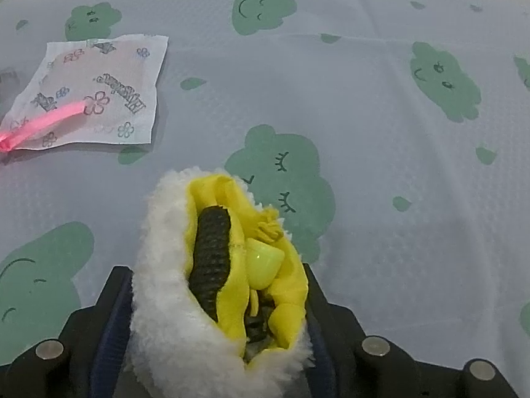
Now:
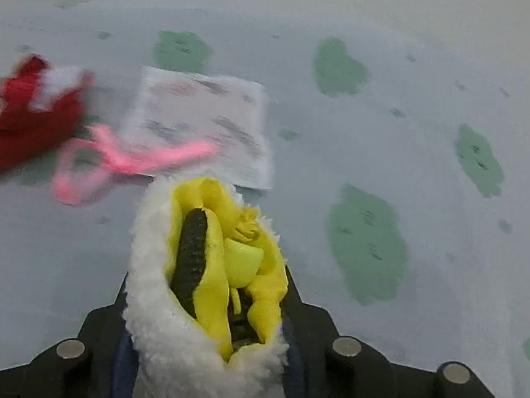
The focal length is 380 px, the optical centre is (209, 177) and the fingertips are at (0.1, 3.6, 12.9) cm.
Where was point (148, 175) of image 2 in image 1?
[26, 148]
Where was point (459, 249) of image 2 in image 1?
[415, 188]
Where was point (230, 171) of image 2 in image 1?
[105, 130]
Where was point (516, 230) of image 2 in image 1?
[502, 158]
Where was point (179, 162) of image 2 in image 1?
[52, 129]
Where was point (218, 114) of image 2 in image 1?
[102, 72]
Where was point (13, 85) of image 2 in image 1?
out of view
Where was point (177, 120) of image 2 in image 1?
[60, 87]
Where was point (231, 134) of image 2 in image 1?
[111, 90]
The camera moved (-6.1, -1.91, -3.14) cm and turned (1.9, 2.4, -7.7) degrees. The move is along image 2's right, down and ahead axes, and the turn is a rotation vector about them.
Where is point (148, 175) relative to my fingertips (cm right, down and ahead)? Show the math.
Match in image 1: (26, 148)
Lens distortion: too large to triangulate
Depth by eye ≈ 19.5 cm
Right of the camera = (x - centre x) · depth / focal length = (148 - 209) · 19.5 / 380 = -3.1 cm
Down from the camera = (y - centre y) · depth / focal length = (175 - 177) · 19.5 / 380 = -0.1 cm
Offset = (right, down, depth) - fingertips = (-3.1, -0.1, 19.5) - (0.1, 3.6, 12.9) = (-3.2, -3.7, 6.6) cm
Between the fingers? no
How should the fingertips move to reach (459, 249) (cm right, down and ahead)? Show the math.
Match in image 1: (415, 188)
Lens distortion: too large to triangulate
Depth by eye ≈ 17.5 cm
Right of the camera ≈ 13.9 cm
Down from the camera ≈ 4.0 cm
Offset = (right, down, depth) - fingertips = (13.9, 4.0, 17.5) - (0.1, 3.6, 12.9) = (13.8, 0.4, 4.6) cm
Between the fingers? no
